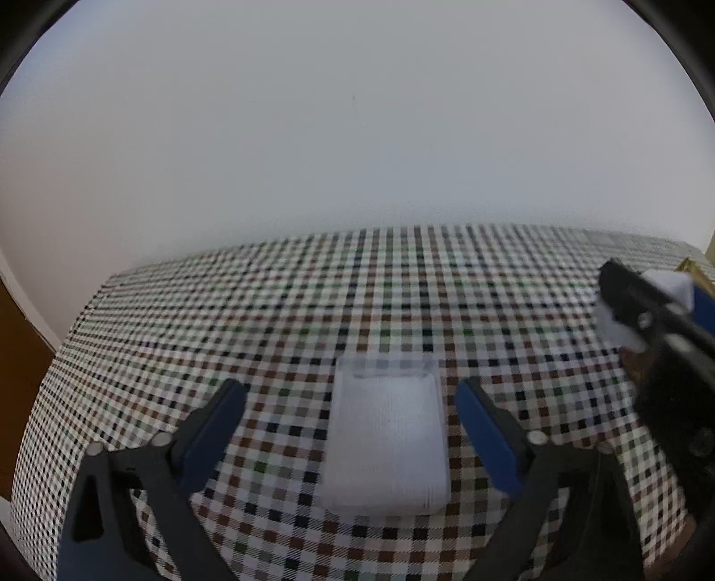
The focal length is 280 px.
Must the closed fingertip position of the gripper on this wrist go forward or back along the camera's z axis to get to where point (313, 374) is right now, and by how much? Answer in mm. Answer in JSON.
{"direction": "forward", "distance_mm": 40}

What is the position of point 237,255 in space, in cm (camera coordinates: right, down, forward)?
(-12.8, -5.4, 30.1)

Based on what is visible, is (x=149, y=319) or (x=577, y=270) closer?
(x=577, y=270)

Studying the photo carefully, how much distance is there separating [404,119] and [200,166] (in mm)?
222

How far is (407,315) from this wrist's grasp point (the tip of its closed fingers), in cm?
8.0

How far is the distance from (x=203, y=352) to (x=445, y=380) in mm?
179

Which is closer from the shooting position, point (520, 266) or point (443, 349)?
point (443, 349)

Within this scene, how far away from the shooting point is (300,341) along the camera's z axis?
0.192 metres

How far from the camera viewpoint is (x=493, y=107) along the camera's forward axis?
18.3 cm

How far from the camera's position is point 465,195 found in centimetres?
25.6

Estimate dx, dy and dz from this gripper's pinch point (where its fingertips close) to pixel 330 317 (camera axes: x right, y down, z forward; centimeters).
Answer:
(-1.2, -2.3, 7.5)

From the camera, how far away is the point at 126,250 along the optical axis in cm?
33.3

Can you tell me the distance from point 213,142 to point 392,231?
217mm

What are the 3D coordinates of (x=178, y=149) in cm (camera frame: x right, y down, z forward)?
(-19.2, -17.3, 23.3)

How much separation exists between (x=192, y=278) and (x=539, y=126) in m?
0.413

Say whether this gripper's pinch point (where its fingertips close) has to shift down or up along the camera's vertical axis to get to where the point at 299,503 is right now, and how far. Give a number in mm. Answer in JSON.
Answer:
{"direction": "down", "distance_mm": 67}

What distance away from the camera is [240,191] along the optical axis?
0.893 feet

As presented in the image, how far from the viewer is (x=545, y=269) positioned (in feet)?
0.669

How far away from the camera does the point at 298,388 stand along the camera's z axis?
6.46 inches

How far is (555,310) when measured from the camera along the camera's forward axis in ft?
0.559

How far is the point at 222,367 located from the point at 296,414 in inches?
2.86

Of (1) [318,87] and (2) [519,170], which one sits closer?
(1) [318,87]

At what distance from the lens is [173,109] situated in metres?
0.200

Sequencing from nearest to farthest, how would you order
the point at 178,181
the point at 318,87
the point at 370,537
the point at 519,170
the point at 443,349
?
the point at 370,537
the point at 443,349
the point at 318,87
the point at 519,170
the point at 178,181

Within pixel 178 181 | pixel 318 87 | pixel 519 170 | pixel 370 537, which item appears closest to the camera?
pixel 370 537

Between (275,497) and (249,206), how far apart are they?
281 millimetres

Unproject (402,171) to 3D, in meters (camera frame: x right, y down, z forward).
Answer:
(0.054, -0.129, 0.247)
